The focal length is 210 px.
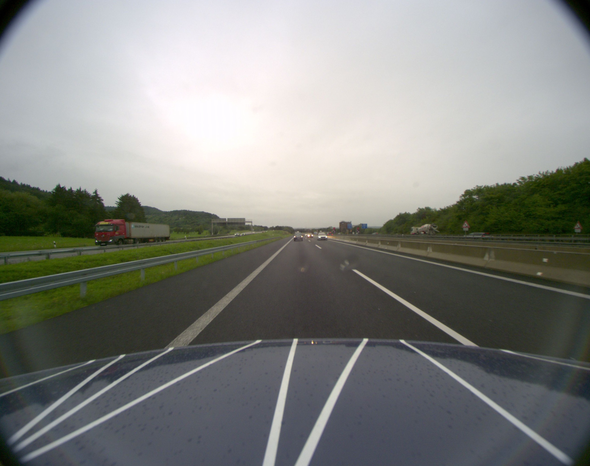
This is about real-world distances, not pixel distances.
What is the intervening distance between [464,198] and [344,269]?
69.7m

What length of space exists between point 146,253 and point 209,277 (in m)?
7.19

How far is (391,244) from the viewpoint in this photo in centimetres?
1606

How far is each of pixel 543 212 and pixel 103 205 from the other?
11652cm

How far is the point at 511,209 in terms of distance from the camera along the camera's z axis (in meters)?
45.4

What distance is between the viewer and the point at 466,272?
25.5 feet

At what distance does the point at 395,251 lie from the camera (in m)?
15.0

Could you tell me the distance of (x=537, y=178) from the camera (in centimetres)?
4333

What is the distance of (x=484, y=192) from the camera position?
52.7m

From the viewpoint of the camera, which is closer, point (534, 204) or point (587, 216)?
point (587, 216)

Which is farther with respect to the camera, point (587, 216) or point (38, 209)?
point (38, 209)

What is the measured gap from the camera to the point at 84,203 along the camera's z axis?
6599 cm

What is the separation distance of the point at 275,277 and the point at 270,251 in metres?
11.1

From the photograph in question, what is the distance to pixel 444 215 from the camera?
71.9 metres

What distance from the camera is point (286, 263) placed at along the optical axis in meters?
11.4

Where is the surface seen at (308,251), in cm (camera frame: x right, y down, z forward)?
(107, 140, 1813)

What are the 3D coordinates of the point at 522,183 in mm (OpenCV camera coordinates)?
(48044, -10885, 43896)

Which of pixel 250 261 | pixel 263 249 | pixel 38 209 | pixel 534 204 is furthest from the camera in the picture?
pixel 38 209

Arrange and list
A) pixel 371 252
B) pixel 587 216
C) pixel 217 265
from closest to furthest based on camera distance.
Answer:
pixel 217 265 < pixel 371 252 < pixel 587 216

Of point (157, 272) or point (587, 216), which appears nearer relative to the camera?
point (157, 272)

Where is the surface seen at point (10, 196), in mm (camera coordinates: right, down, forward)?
(-85942, -11768, 62265)

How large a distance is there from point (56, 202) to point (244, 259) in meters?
86.7

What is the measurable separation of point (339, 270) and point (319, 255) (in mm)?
6007
